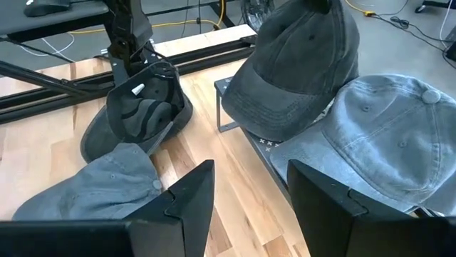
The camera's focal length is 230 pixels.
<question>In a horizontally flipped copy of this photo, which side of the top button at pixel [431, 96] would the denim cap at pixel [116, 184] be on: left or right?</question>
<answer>right</answer>
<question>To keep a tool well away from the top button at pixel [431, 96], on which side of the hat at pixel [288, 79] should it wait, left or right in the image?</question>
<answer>left</answer>
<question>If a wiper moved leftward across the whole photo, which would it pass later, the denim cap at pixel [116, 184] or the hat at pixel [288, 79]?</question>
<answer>the denim cap</answer>
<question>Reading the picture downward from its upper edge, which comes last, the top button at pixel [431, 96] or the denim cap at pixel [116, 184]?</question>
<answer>the denim cap</answer>
